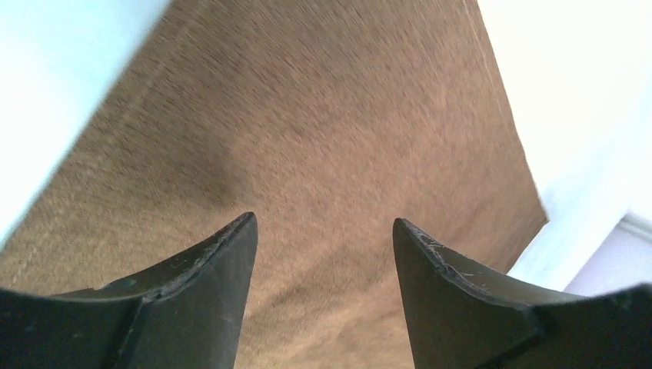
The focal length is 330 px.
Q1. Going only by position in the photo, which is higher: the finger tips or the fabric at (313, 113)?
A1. the fabric at (313, 113)

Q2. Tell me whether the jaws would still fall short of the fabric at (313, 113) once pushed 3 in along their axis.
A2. no

